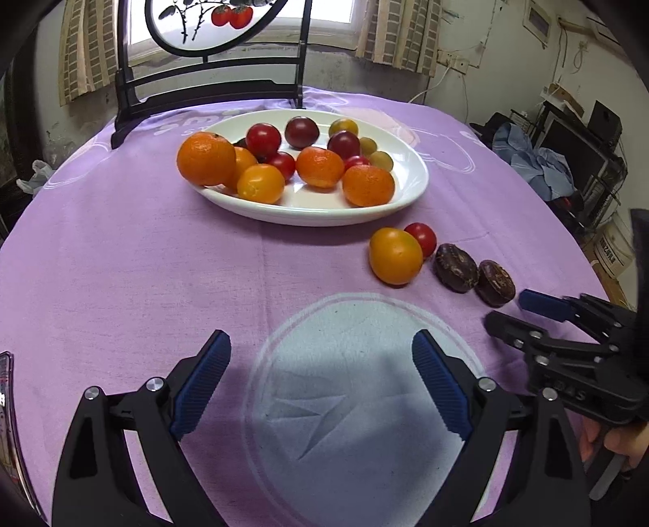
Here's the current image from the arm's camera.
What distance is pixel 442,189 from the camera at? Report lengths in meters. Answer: about 0.272 m
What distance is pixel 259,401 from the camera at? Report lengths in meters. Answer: about 0.115 m
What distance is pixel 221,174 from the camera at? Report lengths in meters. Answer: about 0.159 m
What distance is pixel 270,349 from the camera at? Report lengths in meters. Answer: about 0.134 m
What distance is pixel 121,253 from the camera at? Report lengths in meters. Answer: about 0.158 m
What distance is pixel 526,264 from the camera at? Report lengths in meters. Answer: about 0.208 m
